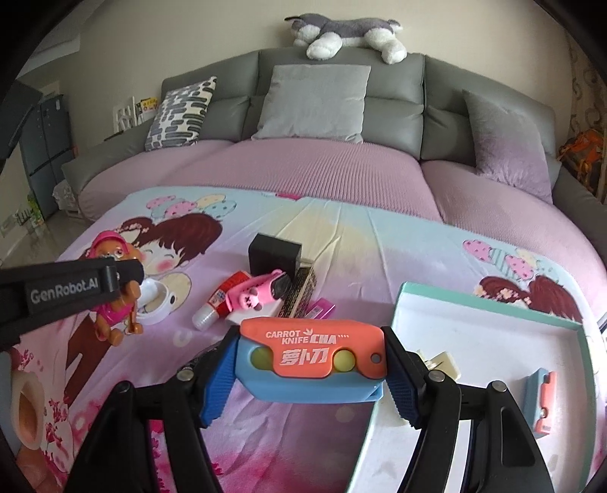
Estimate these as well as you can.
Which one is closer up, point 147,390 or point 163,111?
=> Point 147,390.
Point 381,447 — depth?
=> 13 centimetres.
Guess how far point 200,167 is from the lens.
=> 59 centimetres.
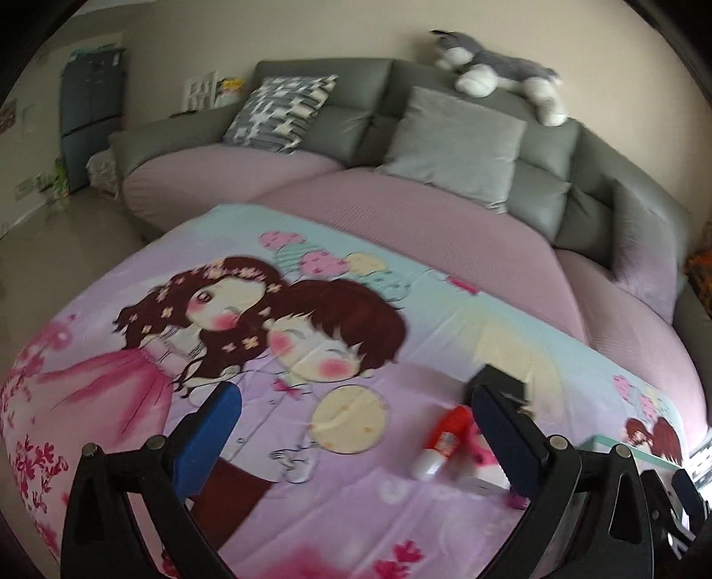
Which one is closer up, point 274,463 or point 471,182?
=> Point 274,463.
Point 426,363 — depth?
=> 26 centimetres.
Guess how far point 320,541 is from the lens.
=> 13 centimetres.
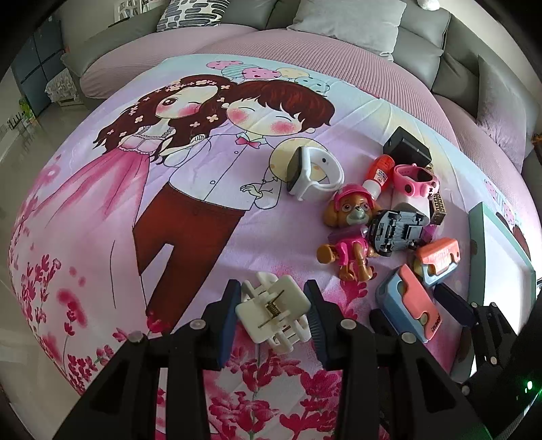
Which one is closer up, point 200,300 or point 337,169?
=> Point 200,300.
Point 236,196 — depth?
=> 17 centimetres.
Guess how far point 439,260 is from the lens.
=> 15 centimetres.
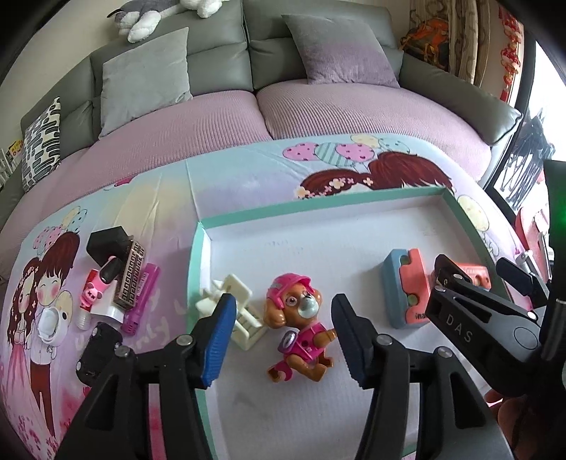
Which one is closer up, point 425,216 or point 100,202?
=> Point 425,216.
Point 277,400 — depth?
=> 13 centimetres.
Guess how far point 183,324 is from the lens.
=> 17 centimetres.
